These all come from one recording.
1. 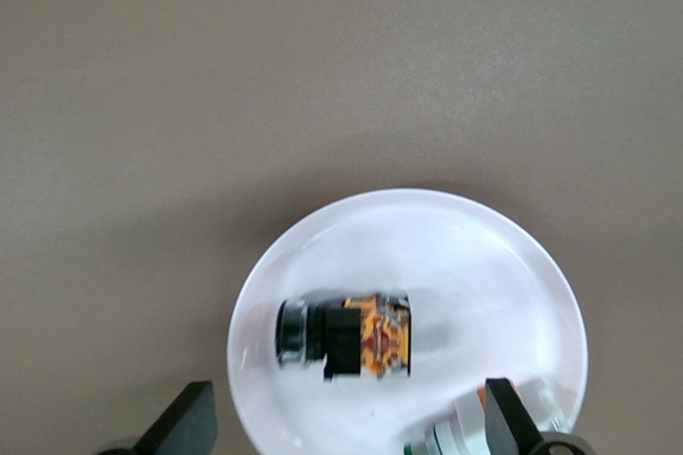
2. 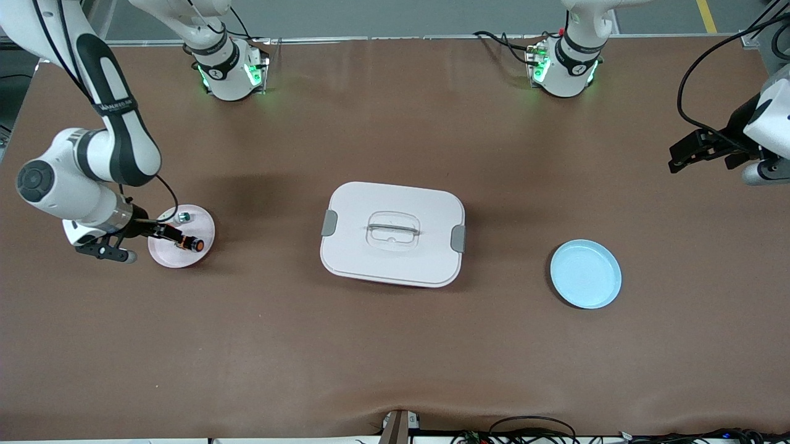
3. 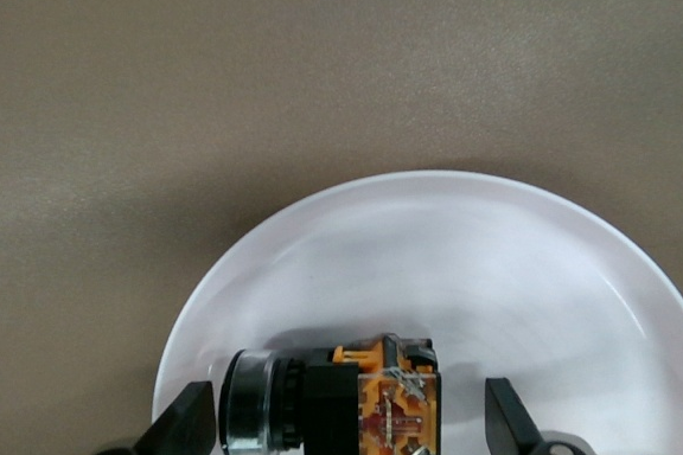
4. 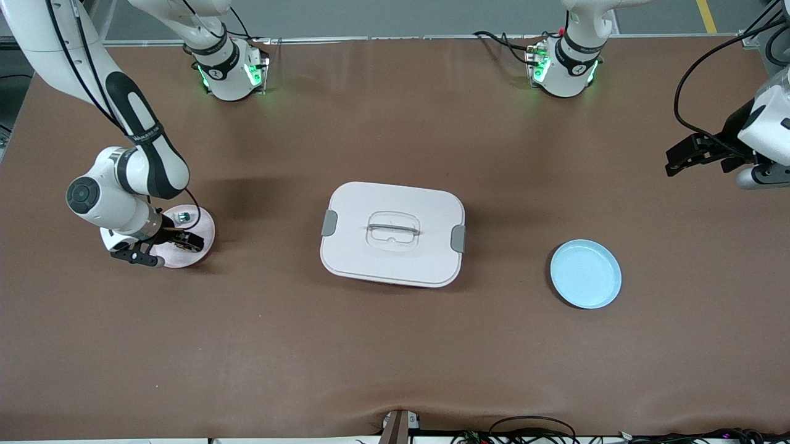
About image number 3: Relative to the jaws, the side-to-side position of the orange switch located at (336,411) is 0.3 cm to the left.
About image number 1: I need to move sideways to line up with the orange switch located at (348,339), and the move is 0.4 cm to the left.
